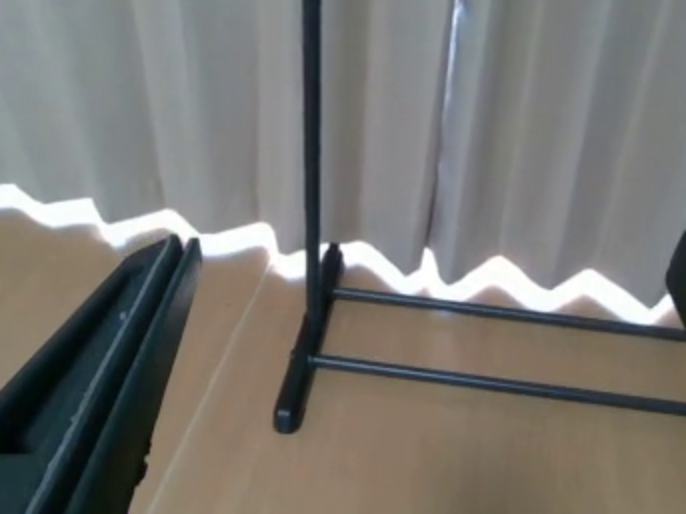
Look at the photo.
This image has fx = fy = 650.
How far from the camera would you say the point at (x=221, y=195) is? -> 120.3 centimetres.
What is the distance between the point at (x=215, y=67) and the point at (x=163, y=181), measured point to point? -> 29.2 centimetres.
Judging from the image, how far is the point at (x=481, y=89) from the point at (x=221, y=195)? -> 51.2 centimetres.
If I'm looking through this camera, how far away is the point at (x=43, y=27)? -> 104.2 centimetres.
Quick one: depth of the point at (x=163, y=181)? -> 124.8 centimetres.
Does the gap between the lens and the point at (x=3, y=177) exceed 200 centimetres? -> No.
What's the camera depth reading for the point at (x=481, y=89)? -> 93.2 centimetres.
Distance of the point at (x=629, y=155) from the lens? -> 98.5 centimetres.
